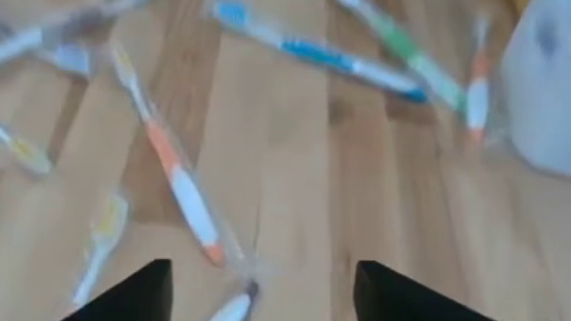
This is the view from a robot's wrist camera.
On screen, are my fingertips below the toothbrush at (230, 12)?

yes

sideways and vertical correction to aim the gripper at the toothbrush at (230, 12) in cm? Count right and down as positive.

(-0.1, -6.5)

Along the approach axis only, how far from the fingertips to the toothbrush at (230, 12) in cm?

33.2

